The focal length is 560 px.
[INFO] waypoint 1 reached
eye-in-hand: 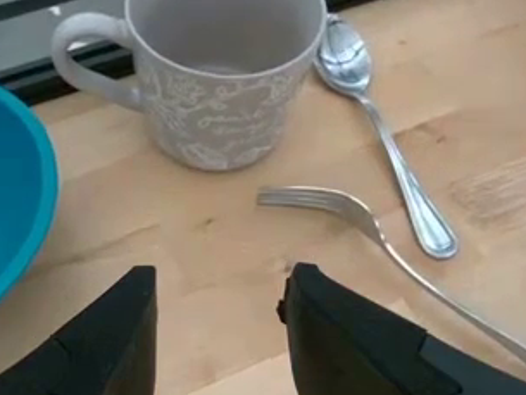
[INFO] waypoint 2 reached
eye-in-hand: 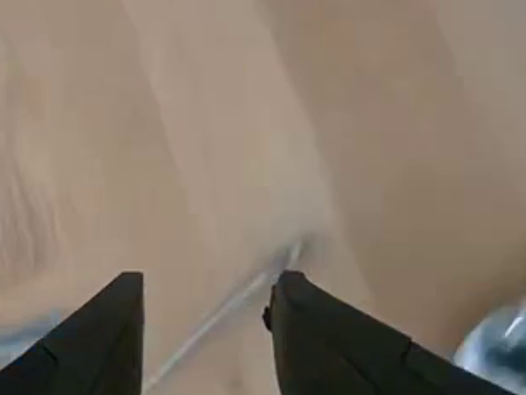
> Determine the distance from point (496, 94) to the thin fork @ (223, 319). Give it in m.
0.109 m
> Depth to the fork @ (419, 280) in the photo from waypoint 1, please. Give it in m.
0.316 m
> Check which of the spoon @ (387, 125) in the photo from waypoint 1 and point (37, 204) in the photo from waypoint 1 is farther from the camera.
the spoon @ (387, 125) in the photo from waypoint 1
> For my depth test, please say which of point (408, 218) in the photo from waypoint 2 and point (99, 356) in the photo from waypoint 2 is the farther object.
point (408, 218) in the photo from waypoint 2
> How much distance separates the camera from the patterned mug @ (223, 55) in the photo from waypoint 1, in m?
0.362 m
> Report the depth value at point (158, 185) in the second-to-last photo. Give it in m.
0.332 m
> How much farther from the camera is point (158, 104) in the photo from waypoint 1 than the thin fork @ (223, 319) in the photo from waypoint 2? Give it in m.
0.106 m
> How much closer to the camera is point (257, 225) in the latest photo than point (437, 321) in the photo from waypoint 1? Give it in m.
0.123 m
